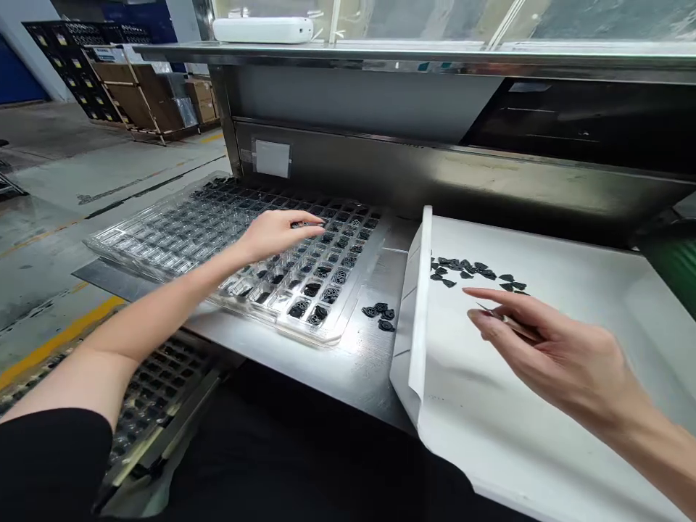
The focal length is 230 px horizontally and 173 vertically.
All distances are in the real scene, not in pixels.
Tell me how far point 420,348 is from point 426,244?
8.24 inches

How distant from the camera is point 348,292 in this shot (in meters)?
0.404

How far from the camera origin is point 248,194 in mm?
544

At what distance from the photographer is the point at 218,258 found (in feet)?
0.897

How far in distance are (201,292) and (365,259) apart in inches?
12.26

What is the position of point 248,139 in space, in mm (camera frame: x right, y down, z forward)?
(-239, -396, 499)

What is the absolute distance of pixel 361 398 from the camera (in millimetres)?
320

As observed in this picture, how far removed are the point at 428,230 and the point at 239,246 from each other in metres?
0.317

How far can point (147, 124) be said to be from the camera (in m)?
1.853

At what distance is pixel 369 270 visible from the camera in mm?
463

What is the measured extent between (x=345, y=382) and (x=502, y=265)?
0.429 metres

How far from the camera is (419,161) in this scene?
1.799 feet

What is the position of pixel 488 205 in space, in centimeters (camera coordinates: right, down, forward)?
(27.2, -15.1, 55.2)

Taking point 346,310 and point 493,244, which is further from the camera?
point 493,244

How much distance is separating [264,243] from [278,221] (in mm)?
45

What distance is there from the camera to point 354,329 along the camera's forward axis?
0.386m

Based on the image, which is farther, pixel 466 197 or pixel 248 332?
pixel 466 197

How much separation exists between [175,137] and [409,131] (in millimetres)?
3248

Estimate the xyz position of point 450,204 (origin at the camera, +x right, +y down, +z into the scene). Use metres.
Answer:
(0.211, -0.164, 0.565)

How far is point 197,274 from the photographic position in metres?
0.256
